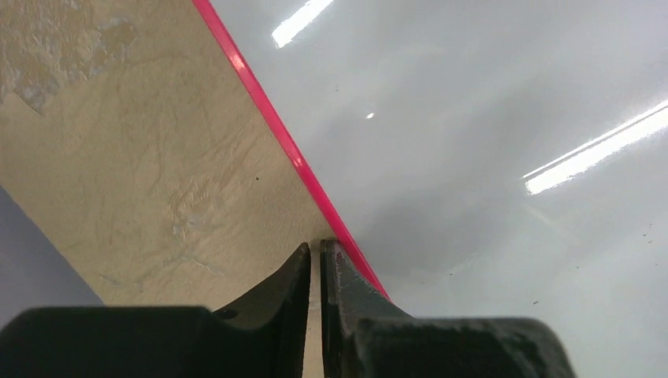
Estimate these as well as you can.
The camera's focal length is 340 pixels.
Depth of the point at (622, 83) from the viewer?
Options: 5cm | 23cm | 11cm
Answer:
11cm
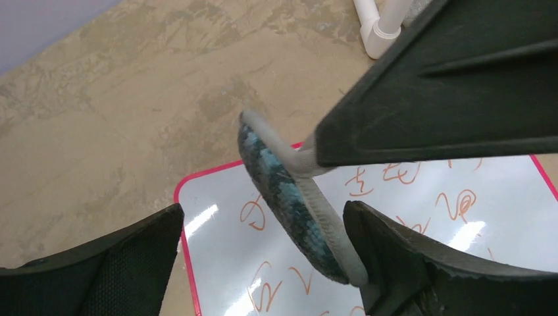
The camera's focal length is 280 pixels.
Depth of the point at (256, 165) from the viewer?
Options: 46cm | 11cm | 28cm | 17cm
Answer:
11cm
